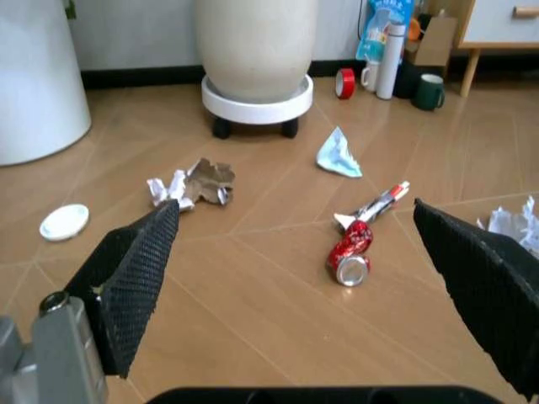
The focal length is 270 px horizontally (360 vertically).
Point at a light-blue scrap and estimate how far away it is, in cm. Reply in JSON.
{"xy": [338, 156], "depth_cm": 79.0}
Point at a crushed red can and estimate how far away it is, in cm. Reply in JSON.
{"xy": [351, 250], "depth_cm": 53.9}
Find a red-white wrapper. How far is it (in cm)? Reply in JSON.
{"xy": [381, 203], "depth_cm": 64.0}
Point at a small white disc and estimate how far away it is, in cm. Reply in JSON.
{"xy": [64, 220], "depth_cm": 62.6}
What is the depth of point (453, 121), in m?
1.052
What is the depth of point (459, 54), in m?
1.406
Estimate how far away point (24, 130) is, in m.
0.761
